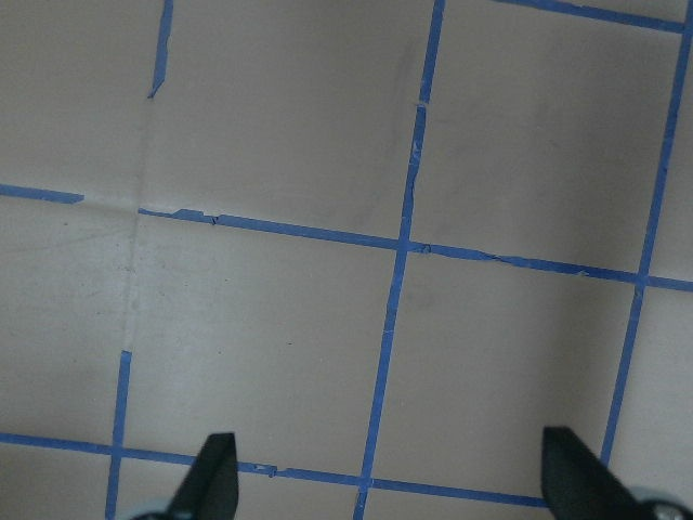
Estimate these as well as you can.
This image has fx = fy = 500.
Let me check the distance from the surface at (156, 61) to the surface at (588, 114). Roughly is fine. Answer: about 40 cm
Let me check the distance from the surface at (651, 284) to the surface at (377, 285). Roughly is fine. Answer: about 27 cm
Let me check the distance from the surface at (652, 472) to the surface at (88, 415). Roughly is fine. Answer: about 57 cm
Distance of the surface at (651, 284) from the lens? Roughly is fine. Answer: about 49 cm
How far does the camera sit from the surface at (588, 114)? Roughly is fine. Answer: about 47 cm
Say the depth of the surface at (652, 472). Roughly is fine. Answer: about 51 cm
